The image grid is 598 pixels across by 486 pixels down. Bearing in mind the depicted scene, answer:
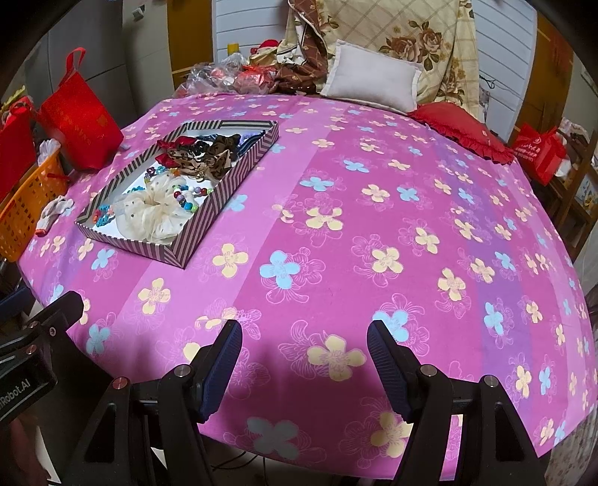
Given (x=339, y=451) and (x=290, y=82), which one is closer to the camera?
(x=339, y=451)

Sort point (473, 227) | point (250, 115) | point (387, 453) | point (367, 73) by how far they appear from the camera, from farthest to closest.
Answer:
point (367, 73) > point (250, 115) > point (473, 227) > point (387, 453)

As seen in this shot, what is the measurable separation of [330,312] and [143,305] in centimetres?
18.4

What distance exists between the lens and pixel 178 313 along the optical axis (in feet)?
0.619

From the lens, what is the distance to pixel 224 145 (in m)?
0.297

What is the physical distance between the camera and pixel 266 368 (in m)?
0.167

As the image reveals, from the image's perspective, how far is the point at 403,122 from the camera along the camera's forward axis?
55.7 centimetres

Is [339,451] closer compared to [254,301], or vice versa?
[339,451]

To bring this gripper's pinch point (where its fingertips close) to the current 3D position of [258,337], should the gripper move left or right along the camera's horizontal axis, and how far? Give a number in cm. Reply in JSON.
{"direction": "left", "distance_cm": 3.6}

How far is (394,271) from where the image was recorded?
0.226 meters

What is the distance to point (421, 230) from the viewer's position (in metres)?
0.265

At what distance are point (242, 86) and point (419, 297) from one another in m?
1.010

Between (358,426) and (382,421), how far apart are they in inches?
0.77

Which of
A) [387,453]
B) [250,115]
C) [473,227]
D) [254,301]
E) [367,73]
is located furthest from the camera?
[367,73]

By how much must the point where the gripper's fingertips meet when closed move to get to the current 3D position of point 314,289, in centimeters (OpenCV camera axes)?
(1.1, -1.4, 8.1)

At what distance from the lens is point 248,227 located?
0.253 metres

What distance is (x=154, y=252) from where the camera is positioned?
20.4cm

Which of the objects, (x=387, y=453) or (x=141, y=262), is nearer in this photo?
(x=387, y=453)

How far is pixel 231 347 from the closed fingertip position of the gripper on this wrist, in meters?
0.045

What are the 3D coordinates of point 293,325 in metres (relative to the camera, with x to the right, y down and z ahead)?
(-0.007, 0.050, 0.190)

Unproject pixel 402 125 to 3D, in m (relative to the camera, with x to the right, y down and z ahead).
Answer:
(0.292, -0.402, 0.528)

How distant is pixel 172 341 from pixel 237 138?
299 millimetres

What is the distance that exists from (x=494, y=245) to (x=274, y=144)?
0.416 metres

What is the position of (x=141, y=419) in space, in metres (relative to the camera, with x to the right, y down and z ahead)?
(-0.058, 0.056, 0.054)

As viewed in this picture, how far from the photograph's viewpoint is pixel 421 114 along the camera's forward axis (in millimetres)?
607

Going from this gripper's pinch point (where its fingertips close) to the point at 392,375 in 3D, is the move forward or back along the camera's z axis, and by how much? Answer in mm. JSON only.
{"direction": "back", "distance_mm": 50}

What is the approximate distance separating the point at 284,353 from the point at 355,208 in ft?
0.643
